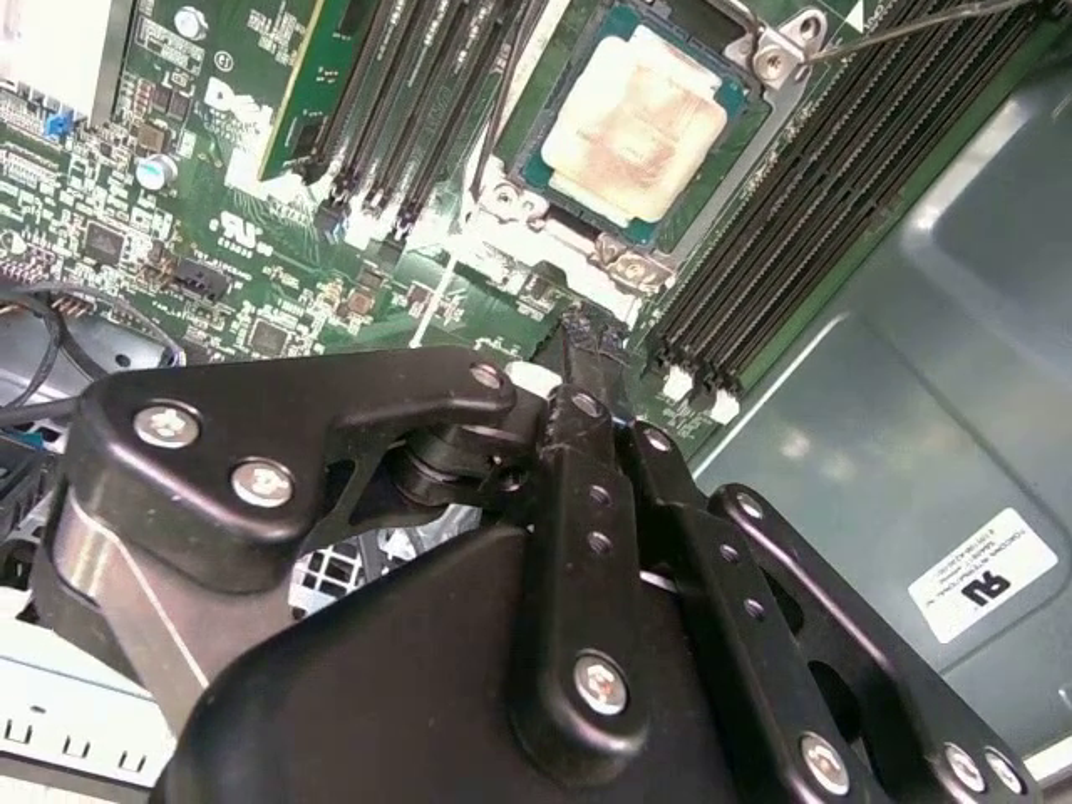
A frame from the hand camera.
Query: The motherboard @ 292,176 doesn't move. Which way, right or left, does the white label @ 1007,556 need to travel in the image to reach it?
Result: left
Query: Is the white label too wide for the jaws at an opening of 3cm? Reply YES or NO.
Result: NO
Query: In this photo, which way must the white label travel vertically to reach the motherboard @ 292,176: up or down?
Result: up
